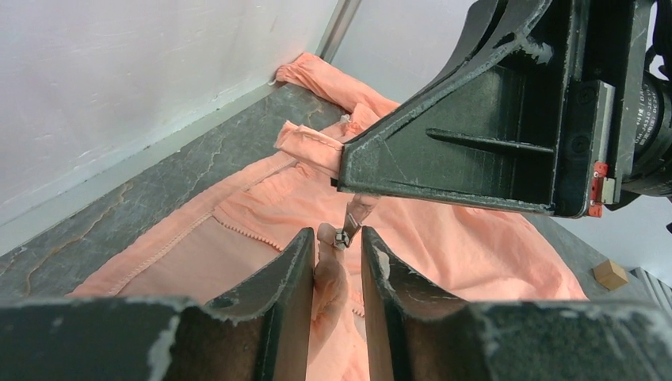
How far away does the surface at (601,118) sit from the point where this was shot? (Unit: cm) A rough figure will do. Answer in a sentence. The z-distance from the camera to the surface at (601,118) is 12cm.
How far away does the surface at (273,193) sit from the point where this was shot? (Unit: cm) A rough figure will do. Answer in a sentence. The z-distance from the camera to the surface at (273,193) is 35cm.
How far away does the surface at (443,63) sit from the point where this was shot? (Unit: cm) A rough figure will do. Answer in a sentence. The z-distance from the camera to the surface at (443,63) is 59cm.
